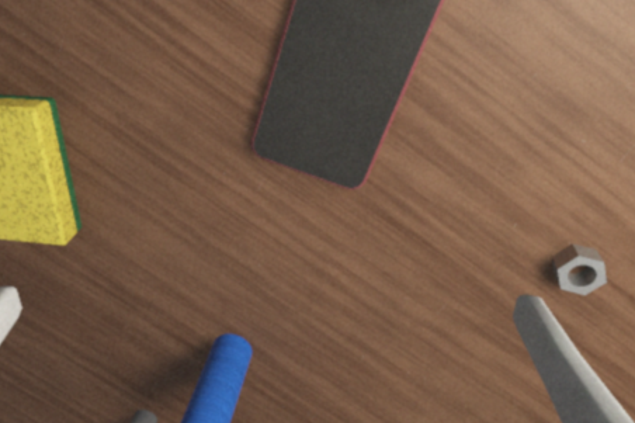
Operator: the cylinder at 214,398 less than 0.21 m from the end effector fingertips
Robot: No
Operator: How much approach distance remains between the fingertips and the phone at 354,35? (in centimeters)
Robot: 21.4 cm
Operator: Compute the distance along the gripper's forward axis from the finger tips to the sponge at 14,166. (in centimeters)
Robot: 23.0 cm
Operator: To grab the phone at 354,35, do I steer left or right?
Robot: Right
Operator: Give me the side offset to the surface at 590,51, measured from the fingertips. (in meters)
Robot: Right 0.158 m
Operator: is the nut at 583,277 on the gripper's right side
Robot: Yes
